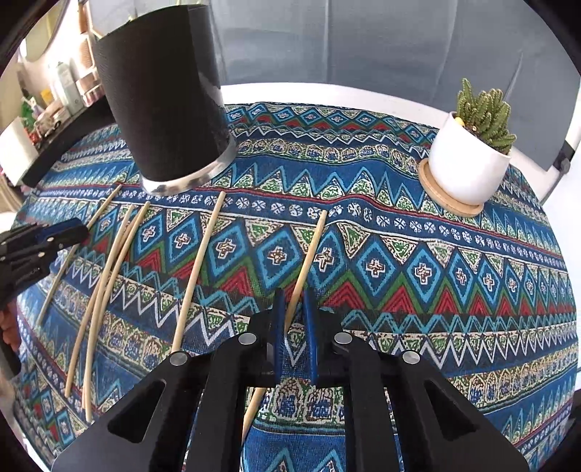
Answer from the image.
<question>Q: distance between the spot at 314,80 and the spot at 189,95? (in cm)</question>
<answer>About 28.8 centimeters apart.</answer>
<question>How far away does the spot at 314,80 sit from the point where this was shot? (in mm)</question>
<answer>The camera is 324 millimeters from the spot at 314,80.</answer>
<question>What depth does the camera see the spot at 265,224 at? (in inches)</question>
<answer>Roughly 6.4 inches.</answer>
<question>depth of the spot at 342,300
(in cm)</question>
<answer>The camera is 12.9 centimeters from the spot at 342,300.</answer>
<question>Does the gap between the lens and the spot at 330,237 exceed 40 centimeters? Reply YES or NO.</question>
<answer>NO.</answer>
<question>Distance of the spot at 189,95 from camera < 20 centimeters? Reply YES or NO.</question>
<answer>YES.</answer>
